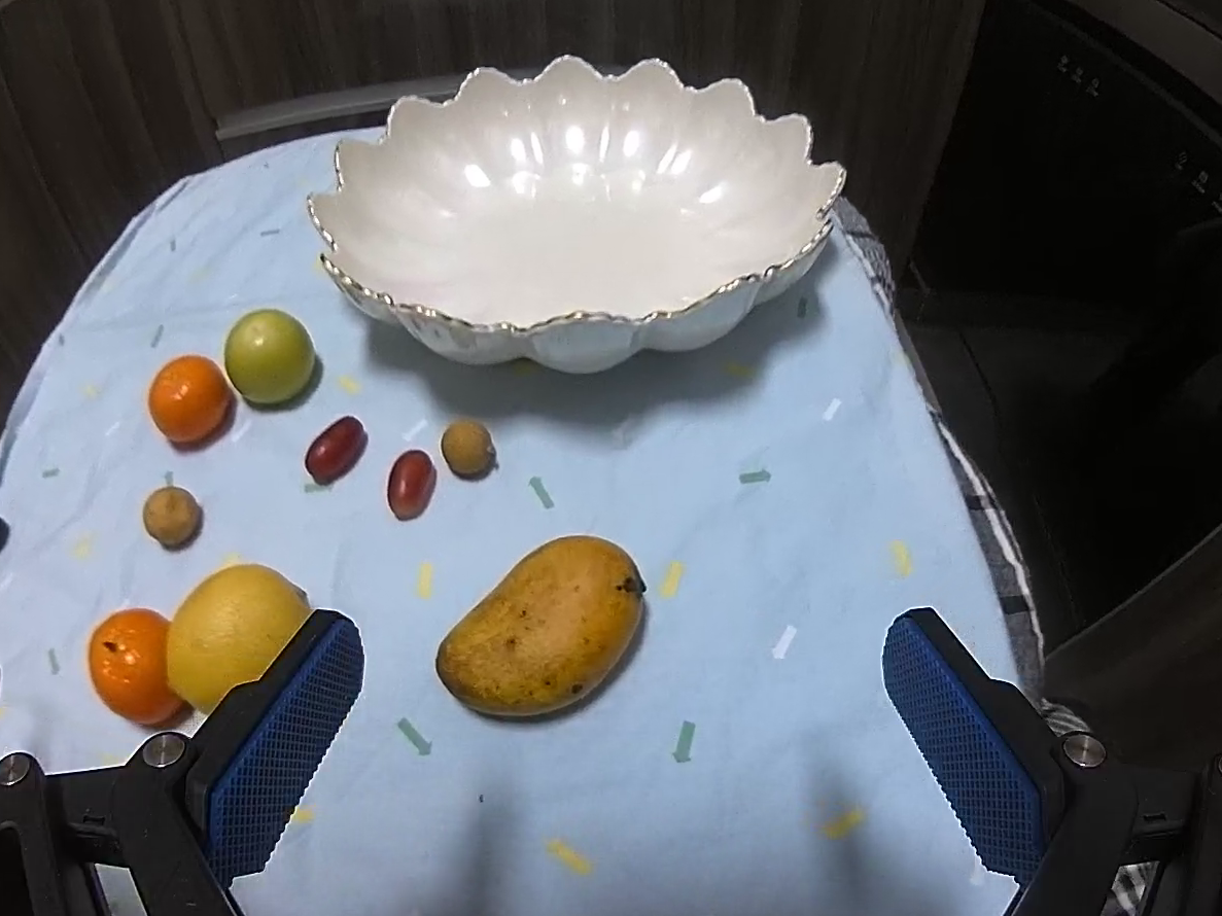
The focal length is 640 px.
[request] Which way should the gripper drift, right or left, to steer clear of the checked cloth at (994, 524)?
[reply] Left
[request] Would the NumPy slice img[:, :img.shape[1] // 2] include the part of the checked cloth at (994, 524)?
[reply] No
